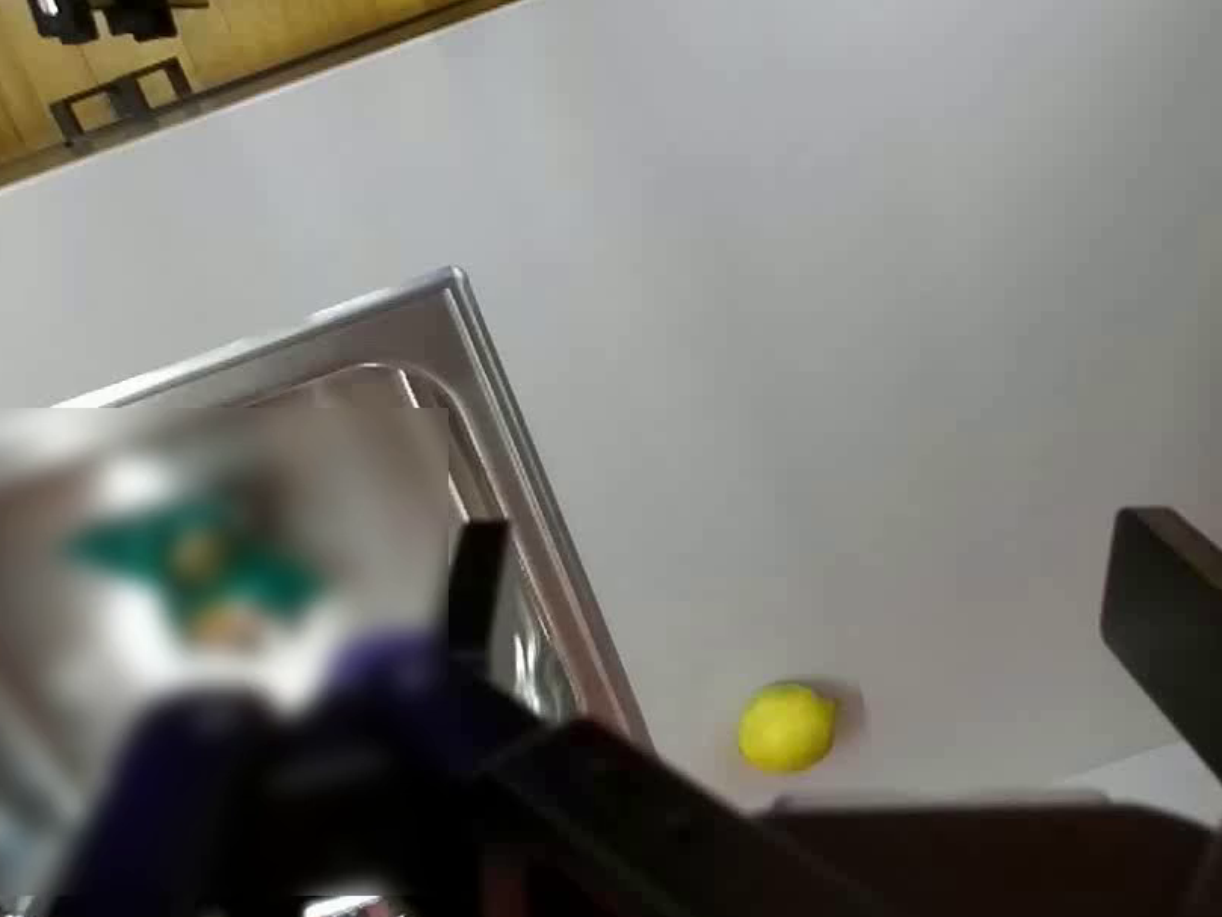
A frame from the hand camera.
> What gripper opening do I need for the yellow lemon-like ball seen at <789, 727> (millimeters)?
59 mm.
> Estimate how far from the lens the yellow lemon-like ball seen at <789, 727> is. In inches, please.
27.1 in.
